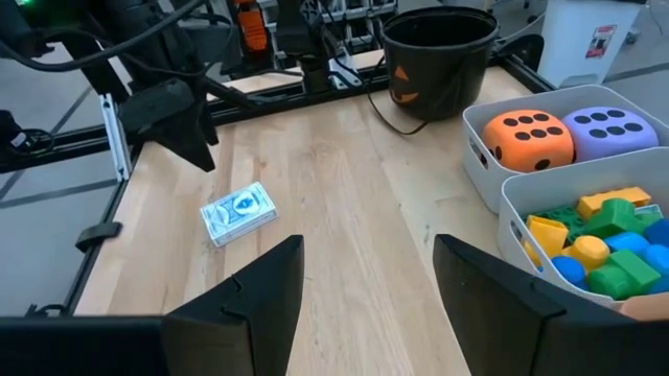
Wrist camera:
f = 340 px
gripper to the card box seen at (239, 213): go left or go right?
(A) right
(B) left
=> B
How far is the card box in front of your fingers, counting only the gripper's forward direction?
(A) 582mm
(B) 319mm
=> B
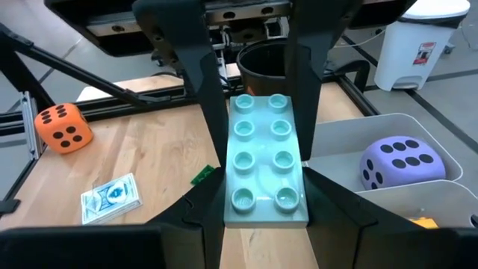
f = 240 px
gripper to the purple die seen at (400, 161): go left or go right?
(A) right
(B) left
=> A
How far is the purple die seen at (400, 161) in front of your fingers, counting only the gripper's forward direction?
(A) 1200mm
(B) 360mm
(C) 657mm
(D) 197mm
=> D
